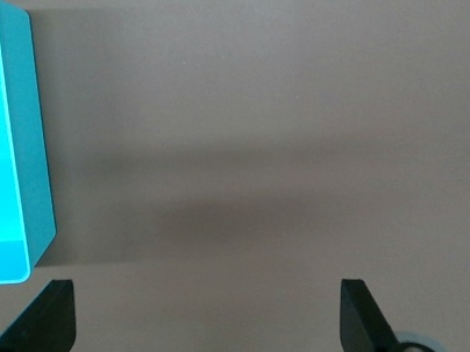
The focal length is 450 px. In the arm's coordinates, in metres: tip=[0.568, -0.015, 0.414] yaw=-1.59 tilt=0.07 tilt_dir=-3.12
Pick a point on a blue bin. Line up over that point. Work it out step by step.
Blue bin: at (18, 135)
Spot straight below the gripper: (228, 113)
Gap right in the picture ≈ -0.227 m
Gap up in the picture ≈ -0.006 m
Picture right, in the arm's axes = (cos(yaw), sin(yaw)) = (cos(-1.59), sin(-1.59)) = (-0.019, -1.000)
Picture up, in the arm's axes = (-sin(yaw), cos(yaw)) = (1.000, -0.019)
Move = gap right × picture right + gap up × picture up = -0.227 × (-0.019, -1.000) + (-0.006) × (1.000, -0.019) = (-0.002, 0.227) m
Goal = tip + move = (0.568, -0.015) + (-0.002, 0.227) = (0.566, 0.212) m
Distance to move = √((-0.002)² + 0.227²) = 0.227 m
Lined up to begin with (within 0.02 m)? 0.227 ≥ 0.02, so no
